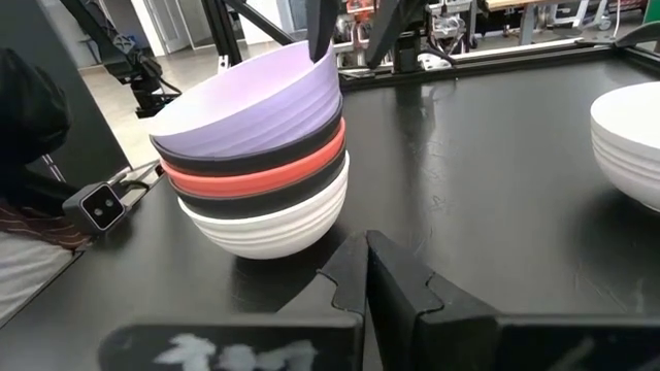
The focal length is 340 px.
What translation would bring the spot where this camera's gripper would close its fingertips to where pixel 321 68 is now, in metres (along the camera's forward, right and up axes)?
(0.105, -0.017, 0.095)

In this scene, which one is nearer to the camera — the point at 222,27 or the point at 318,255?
the point at 318,255

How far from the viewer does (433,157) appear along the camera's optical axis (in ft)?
1.282

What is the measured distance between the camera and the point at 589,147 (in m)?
0.349

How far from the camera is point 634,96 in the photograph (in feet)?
0.965

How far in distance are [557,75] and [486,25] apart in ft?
10.318

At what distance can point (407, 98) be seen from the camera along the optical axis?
0.569 m

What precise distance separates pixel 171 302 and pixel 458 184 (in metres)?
0.285

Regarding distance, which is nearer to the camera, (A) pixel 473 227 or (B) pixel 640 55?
(A) pixel 473 227

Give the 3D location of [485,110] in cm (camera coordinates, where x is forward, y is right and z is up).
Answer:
(47.3, 21.9, 11.0)

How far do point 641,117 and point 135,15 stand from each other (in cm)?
535.8

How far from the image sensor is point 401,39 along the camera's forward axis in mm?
624

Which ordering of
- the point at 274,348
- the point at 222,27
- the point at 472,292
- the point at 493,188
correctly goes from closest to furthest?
the point at 274,348 < the point at 472,292 < the point at 493,188 < the point at 222,27

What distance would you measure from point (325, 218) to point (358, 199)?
0.094 m

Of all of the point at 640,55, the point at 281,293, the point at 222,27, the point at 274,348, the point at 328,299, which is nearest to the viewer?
the point at 274,348

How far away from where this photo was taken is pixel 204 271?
299mm

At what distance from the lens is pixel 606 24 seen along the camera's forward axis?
266.6 centimetres

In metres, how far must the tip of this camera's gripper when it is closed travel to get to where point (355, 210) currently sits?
0.225

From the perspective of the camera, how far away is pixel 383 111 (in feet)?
1.758

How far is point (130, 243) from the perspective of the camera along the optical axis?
355mm

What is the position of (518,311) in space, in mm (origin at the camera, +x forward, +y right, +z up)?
(214, 120, -80)

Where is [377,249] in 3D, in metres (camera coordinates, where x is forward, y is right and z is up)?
(0.088, 0.012, -0.016)

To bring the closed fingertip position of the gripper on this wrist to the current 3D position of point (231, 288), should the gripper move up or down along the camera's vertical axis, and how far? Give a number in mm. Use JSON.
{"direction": "down", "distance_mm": 64}

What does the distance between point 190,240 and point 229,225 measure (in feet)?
0.446

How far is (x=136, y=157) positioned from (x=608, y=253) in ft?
9.300

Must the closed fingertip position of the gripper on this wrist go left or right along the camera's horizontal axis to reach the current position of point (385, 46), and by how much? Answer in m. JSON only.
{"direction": "right", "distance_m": 0.023}

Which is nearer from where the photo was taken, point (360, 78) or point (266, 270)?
point (266, 270)
